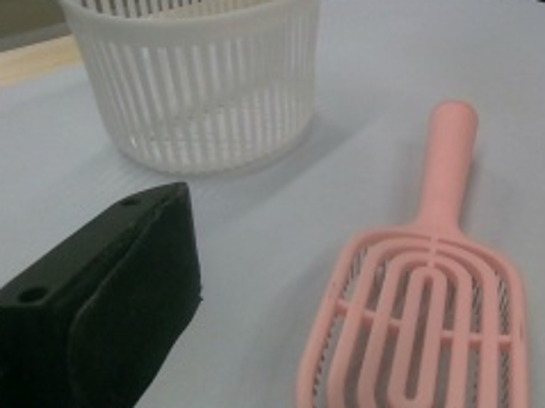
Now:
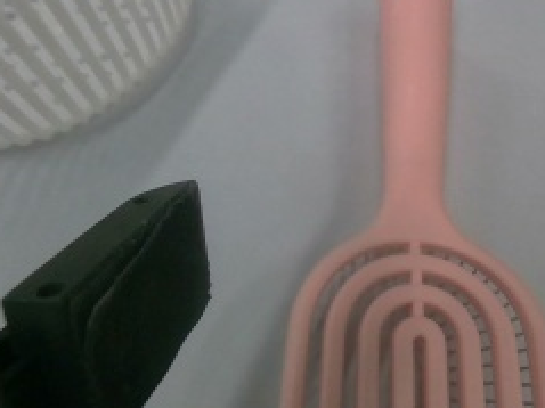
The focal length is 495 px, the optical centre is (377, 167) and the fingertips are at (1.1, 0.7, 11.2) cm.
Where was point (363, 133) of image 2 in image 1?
[410, 201]
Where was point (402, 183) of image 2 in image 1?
[430, 208]
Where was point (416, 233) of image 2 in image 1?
[436, 233]
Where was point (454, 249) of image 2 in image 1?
[463, 244]
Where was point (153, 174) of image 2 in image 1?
[256, 207]
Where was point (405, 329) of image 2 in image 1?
[419, 271]
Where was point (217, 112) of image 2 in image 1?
[308, 181]
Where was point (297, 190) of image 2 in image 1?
[357, 225]
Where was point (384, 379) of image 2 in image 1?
[399, 292]
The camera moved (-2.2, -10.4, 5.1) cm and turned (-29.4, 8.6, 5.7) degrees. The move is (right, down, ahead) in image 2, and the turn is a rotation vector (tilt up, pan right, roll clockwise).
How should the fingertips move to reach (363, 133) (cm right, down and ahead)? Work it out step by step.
In image 1: (410, 201)
Lens distortion: small
Without the rotation = (410, 201) rotated by (29.4, -8.6, -5.7) degrees = (323, -69)
Disparity in y = -69 - 133 = -202 px
Pixels from centre = -69 - 167 = -236 px
Depth = (focal length · move down - pixels from centre · move ahead) / disparity = (495 · (-10.4) - (-236) · 5.1) / (-202) = (-5148 - (-1203.6)) / (-202) = -3944.4 / (-202) = 19.5 cm
Right of the camera = (x - centre x) · depth / focal length = (363 - 377) · 19.5 / 495 = -0.6 cm
Down from the camera = (y - centre y) · depth / focal length = (133 - 167) · 19.5 / 495 = -1.3 cm
From the fingertips = (right, down, depth) - fingertips = (-0.6, -1.3, 19.5) - (1.1, 0.7, 11.2) = (-1.7, -2.0, 8.3) cm
Between the fingers? no
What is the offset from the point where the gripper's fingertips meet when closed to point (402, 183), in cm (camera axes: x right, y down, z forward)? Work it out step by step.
In image 1: (430, 208)
Lens distortion: small
Without the rotation = (430, 208) rotated by (29.4, -8.6, -5.7) degrees = (346, -62)
Disparity in y = -62 - 183 = -245 px
Pixels from centre = -62 - 167 = -229 px
Depth = (focal length · move down - pixels from centre · move ahead) / disparity = (495 · (-10.4) - (-229) · 5.1) / (-245) = (-5148 - (-1167.9)) / (-245) = -3980.1 / (-245) = 16.2 cm
Right of the camera = (x - centre x) · depth / focal length = (402 - 377) · 16.2 / 495 = 0.8 cm
Down from the camera = (y - centre y) · depth / focal length = (183 - 167) · 16.2 / 495 = 0.5 cm
From the fingertips = (right, down, depth) - fingertips = (0.8, 0.5, 16.2) - (1.1, 0.7, 11.2) = (-0.3, -0.2, 5.0) cm
Between the fingers? no
